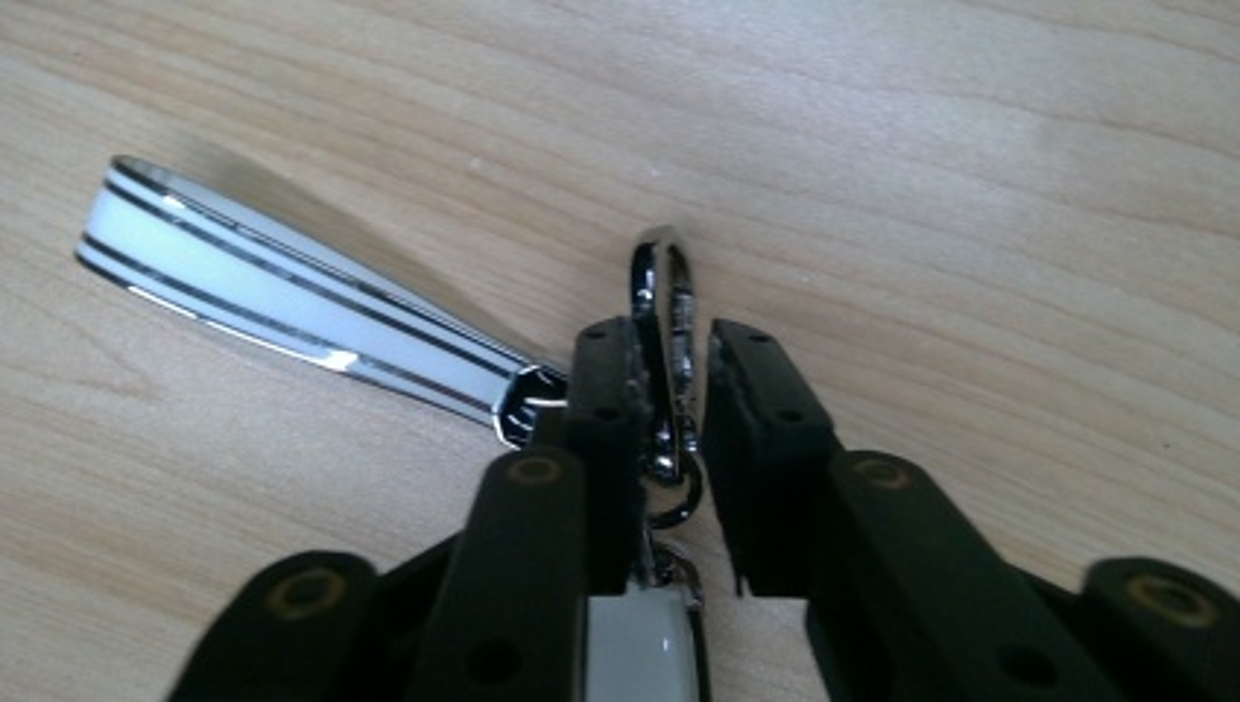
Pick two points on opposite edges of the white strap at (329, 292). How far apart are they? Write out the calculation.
Physical size ≈ 1.8 cm
Edges: (300, 358), (346, 257)
Size in pixels = √((346 − 300)² + (358 − 257)²) = 111 px
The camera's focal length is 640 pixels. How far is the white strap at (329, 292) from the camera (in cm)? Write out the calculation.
Depth = focal length × physical size / size in pixels = 640 × 1.8 / 111 = 10.4 cm
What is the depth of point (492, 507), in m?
0.07
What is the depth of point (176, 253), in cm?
9.5
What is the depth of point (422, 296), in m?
0.11
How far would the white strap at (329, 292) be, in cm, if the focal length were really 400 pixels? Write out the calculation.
Depth = focal length × physical size / size in pixels = 400 × 1.8 / 111 = 6.5 cm
